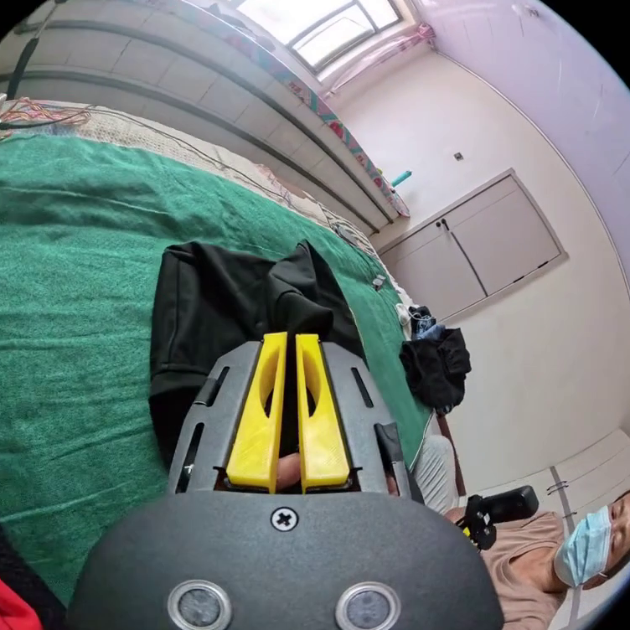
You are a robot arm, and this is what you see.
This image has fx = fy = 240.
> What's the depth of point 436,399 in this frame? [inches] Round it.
Point 436,399 sits 34 inches from the camera.
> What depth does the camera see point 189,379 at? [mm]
Along the camera's viewing axis, point 189,379 is 196 millimeters out.
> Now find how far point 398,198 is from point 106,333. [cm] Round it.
Between point 106,333 and point 398,198, the distance is 281 centimeters.
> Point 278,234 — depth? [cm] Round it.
The z-distance from the camera to point 278,234 is 52 centimeters.
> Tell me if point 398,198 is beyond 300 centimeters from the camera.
no
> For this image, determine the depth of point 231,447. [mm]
Along the camera's viewing axis, point 231,447 is 63 millimeters out.
